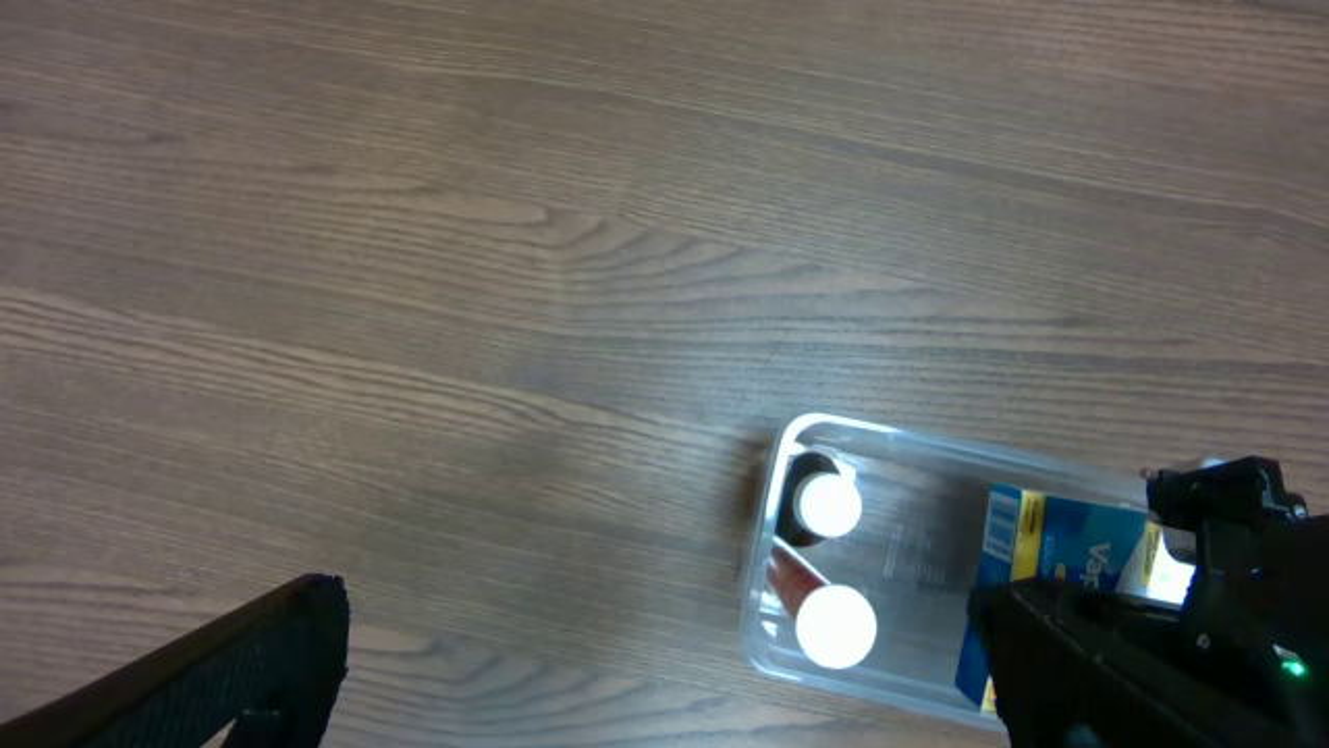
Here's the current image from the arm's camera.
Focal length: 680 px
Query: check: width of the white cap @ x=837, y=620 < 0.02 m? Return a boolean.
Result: false
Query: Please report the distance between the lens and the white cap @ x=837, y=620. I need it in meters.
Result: 0.287
